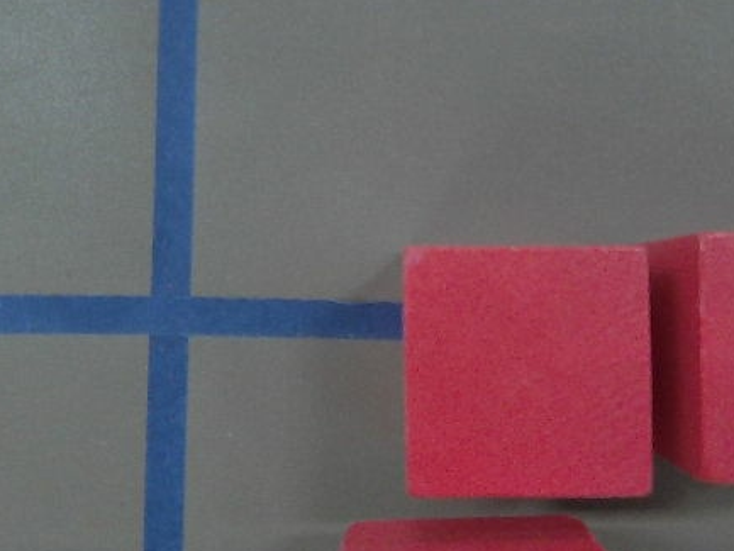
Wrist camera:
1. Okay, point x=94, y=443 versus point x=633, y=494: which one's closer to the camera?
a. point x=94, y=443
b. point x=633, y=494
b. point x=633, y=494
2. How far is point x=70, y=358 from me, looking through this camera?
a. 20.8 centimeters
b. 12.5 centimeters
a. 20.8 centimeters
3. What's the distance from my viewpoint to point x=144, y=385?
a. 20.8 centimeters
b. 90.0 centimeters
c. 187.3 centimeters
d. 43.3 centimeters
a. 20.8 centimeters
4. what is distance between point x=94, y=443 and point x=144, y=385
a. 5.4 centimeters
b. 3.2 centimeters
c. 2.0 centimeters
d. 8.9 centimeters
c. 2.0 centimeters
